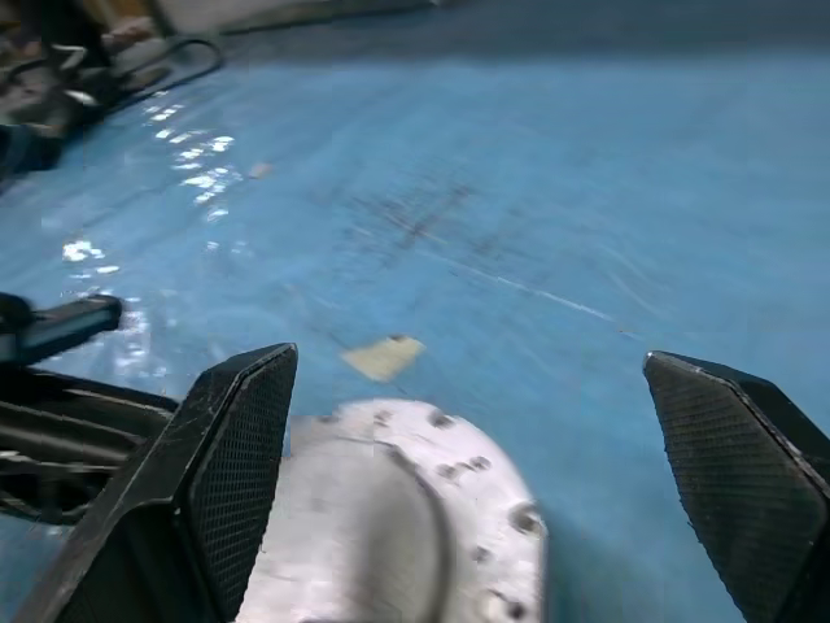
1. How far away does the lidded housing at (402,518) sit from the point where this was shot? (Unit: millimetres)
118 millimetres
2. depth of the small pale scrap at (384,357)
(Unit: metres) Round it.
0.21 metres
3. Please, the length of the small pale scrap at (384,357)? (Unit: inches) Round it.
1 inch
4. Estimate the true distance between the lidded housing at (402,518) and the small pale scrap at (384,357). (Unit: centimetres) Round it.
10 centimetres
